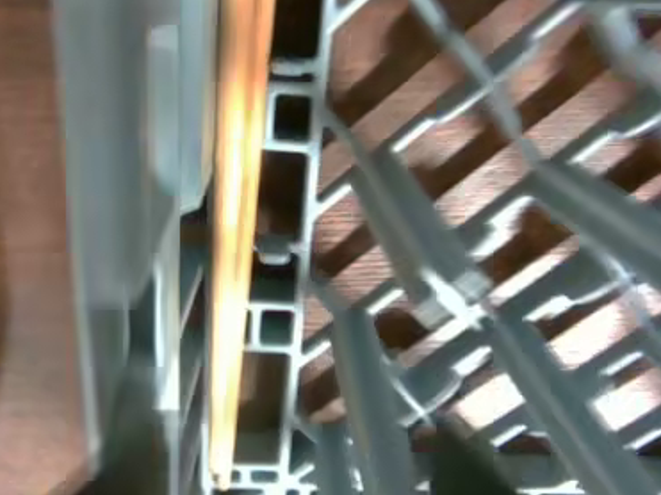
Estimate how far from the lens pixel (594, 227) is. I need it in millimetres.
142
Estimate the real-world distance between pixel (547, 323) and the chopstick @ (237, 198). I need it in millimetres.
127
Camera-wise, the chopstick @ (237, 198) or pixel (114, 469), which is closer?
pixel (114, 469)
Camera-to-pixel (414, 109) range? I need it in millimetres.
177
